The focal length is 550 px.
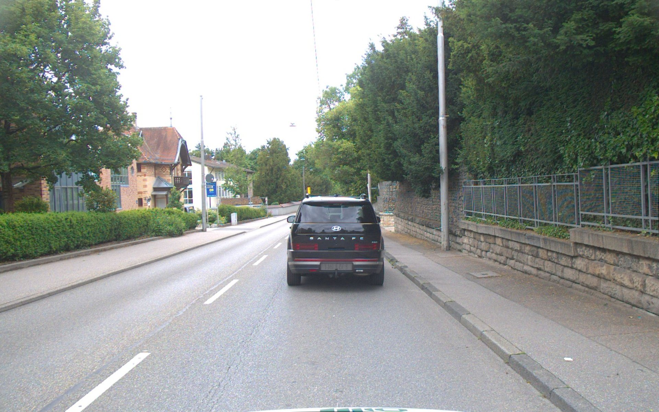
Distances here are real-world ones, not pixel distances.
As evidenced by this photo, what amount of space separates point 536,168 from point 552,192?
856 millimetres

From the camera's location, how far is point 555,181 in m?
9.56

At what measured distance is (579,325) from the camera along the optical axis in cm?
642

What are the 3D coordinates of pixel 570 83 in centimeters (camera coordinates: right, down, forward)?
(342, -166, 806)

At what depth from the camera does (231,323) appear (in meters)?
7.44

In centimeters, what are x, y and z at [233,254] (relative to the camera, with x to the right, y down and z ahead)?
(-355, 173, 1951)

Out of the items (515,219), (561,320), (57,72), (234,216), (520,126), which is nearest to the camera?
(561,320)

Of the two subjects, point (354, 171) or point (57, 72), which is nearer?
point (57, 72)

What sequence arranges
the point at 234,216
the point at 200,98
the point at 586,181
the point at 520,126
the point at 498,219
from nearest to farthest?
the point at 586,181, the point at 520,126, the point at 498,219, the point at 200,98, the point at 234,216

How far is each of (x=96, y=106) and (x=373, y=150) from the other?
1174cm

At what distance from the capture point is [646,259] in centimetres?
679

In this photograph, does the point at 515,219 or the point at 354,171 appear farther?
the point at 354,171

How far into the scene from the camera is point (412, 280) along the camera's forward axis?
11.7 meters

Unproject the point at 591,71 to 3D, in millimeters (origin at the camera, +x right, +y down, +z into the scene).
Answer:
(3709, -1805, 8000)

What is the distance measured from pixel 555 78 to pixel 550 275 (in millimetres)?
3340

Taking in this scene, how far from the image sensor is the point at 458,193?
16.8 m

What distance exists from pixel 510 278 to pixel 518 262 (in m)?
1.08

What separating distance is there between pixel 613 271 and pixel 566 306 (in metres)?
0.81

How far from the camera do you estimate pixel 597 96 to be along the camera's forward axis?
7864mm

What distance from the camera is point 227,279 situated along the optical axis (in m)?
12.1

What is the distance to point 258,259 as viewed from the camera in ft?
55.8

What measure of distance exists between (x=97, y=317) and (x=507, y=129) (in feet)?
27.9

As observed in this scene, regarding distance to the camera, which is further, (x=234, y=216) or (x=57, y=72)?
(x=234, y=216)
